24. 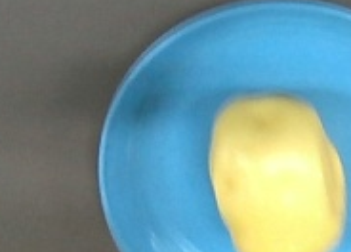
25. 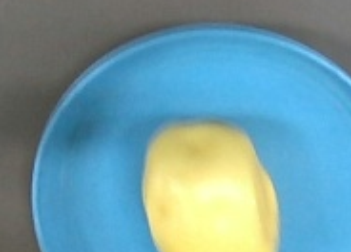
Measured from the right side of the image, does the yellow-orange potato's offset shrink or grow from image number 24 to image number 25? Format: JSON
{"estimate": "grow"}
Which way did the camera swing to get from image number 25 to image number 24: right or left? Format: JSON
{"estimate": "left"}
